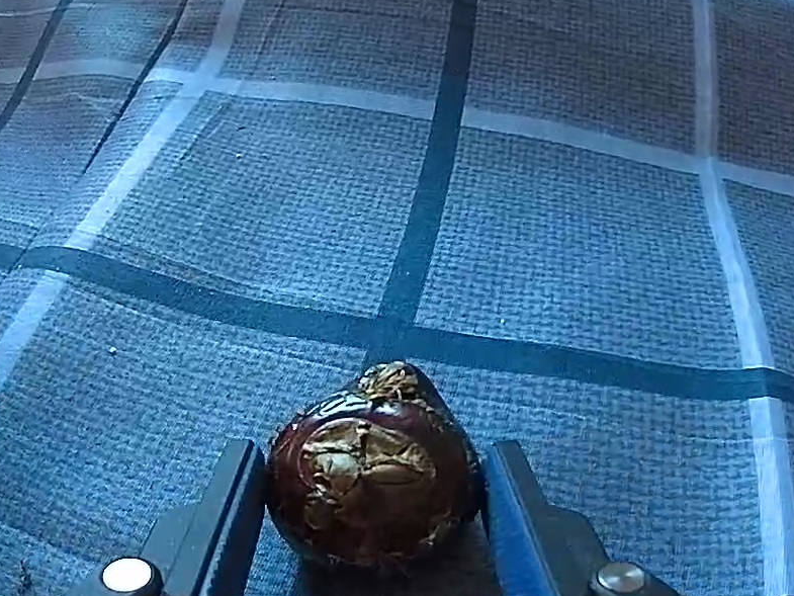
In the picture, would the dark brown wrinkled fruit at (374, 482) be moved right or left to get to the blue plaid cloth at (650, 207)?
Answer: Right
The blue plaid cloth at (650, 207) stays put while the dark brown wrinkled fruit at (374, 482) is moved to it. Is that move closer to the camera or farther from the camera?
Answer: Farther
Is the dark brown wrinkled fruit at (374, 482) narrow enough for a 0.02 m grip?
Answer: No
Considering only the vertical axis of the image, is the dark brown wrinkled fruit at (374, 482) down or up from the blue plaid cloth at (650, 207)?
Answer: Down
